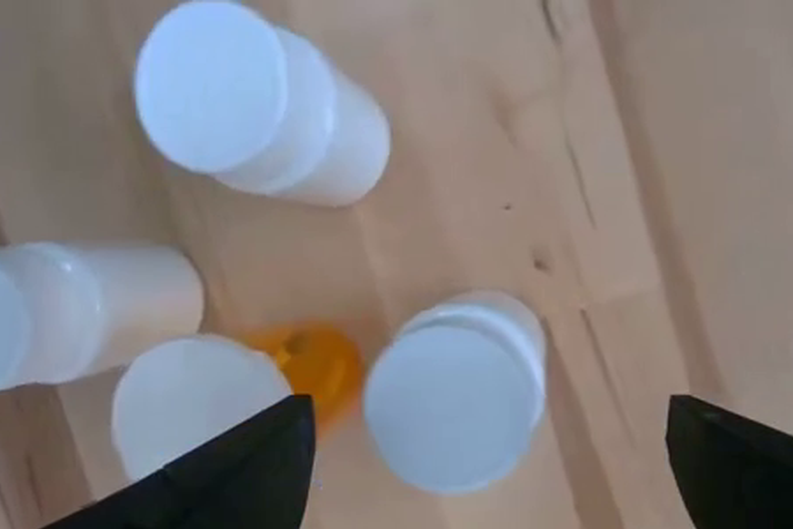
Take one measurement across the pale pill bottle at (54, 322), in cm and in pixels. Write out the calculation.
Physical size ≈ 3.6 cm
Endpoints: (49, 244), (59, 381)
Size in pixels = √((59 − 49)² + (381 − 244)²) = 137 px
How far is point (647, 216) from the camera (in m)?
0.17
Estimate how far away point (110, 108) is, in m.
0.20
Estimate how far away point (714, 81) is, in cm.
16.1
